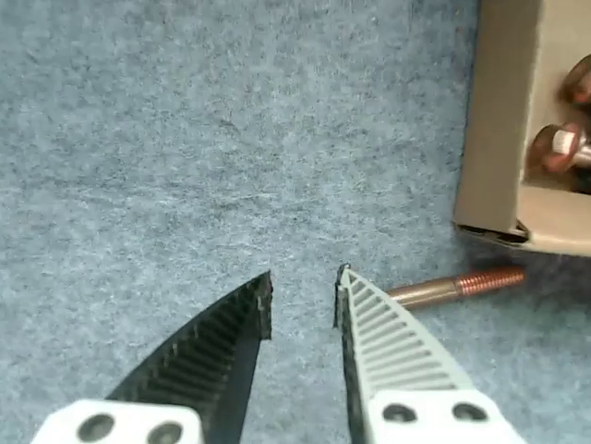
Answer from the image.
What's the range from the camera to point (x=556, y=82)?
167 mm.
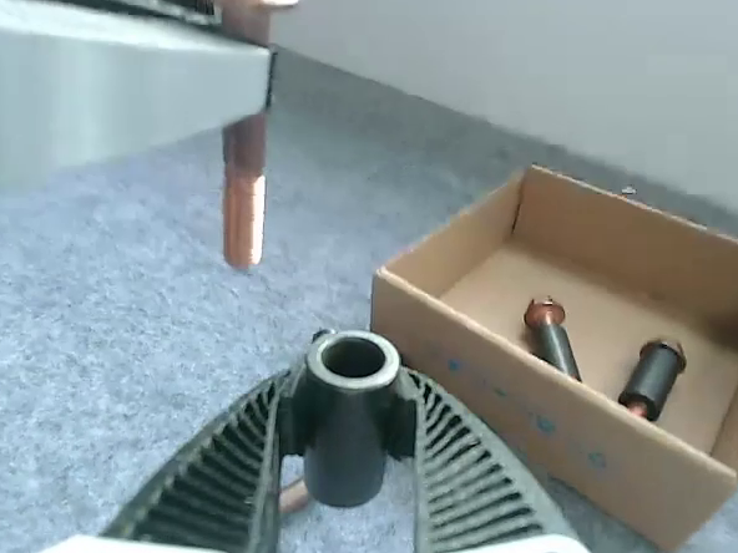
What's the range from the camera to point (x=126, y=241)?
349 mm.
